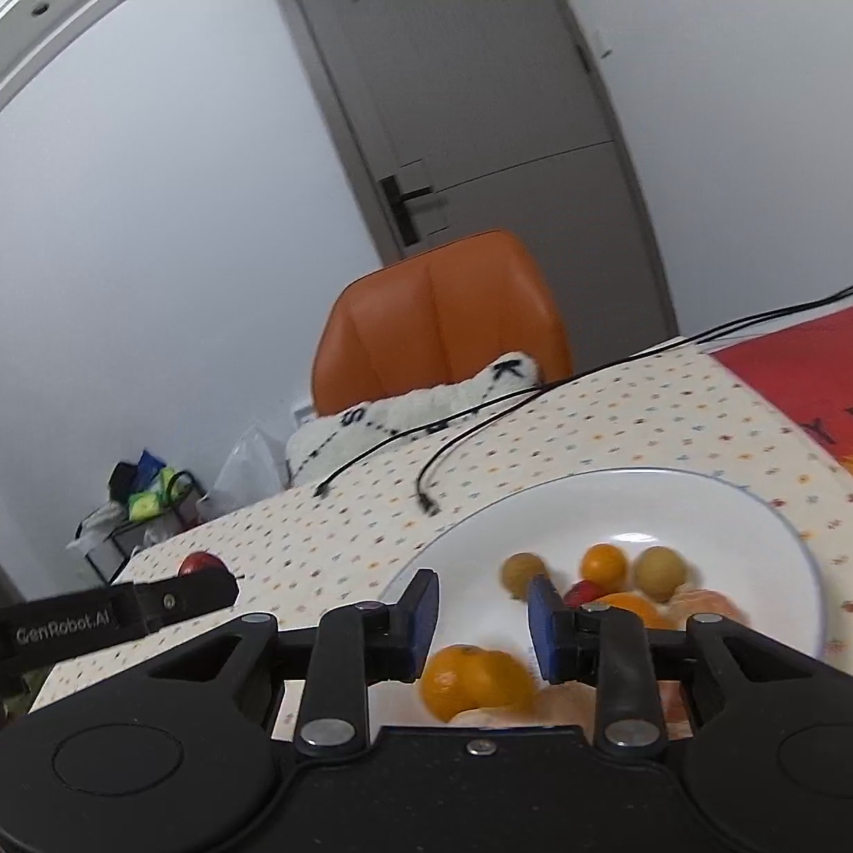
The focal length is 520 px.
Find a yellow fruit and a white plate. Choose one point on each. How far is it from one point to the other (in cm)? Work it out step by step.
Yellow fruit: at (603, 566), depth ≈ 23.9 cm
White plate: at (738, 547), depth ≈ 21.4 cm
Difference across the image ≈ 6.0 cm
Depth difference = 23.9 − 21.4 = 2.5 cm
Distance = √(difference across the image² + depth difference²) = √(6.0² + 2.5²) = 6.5 cm
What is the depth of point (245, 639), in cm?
7.9
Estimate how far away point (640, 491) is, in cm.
26.7
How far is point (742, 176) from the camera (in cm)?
92.2
